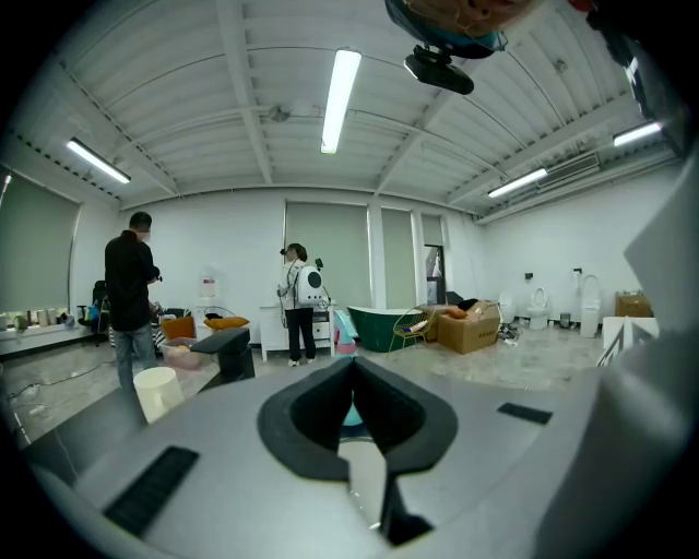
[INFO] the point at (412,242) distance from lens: 3.19 metres
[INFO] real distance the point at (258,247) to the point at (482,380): 3.38 metres
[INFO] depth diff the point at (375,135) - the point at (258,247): -0.76 metres
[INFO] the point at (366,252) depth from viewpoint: 2.98 metres
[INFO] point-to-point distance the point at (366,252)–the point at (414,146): 1.83 metres
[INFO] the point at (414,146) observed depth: 1.63 metres
